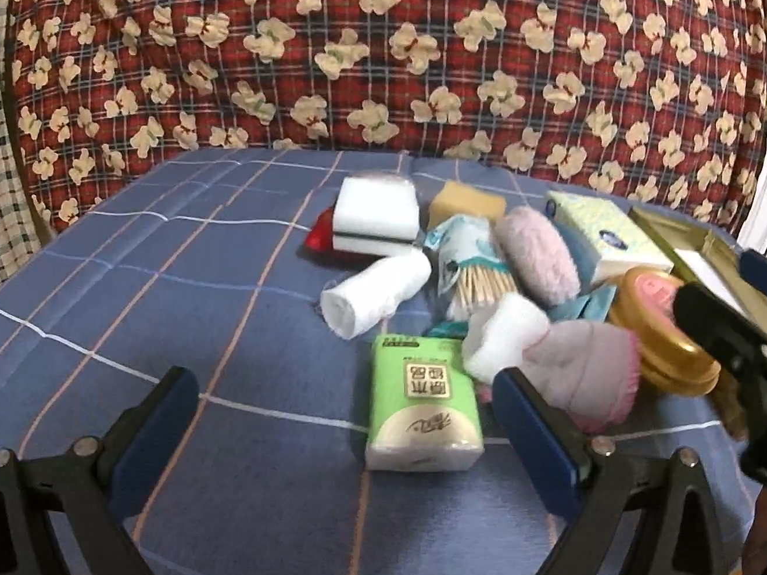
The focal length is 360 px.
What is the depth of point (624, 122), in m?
0.426
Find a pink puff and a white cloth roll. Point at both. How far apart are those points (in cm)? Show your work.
Pink puff: at (529, 240), depth: about 21.2 cm
White cloth roll: at (371, 295), depth: about 20.2 cm
Difference across the image: about 11.2 cm
Depth difference = 21.2 - 20.2 = 1.0 cm
Distance = sqrt(difference across the image^2 + depth difference^2) = sqrt(11.2^2 + 1.0^2) = 11.2 cm
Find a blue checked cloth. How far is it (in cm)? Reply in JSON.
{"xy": [268, 526], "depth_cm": 11.6}
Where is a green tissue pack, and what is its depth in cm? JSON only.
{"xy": [423, 410], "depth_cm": 13.9}
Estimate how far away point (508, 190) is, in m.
0.436
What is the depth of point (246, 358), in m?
0.193
